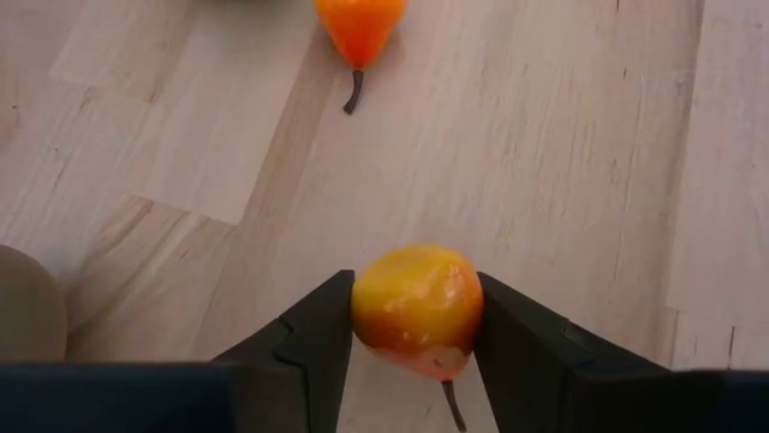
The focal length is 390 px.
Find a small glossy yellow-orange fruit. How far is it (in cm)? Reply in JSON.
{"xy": [418, 308], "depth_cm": 8.2}
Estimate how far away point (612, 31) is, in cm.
14.5
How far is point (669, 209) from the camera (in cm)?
12.8
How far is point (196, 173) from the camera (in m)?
0.14
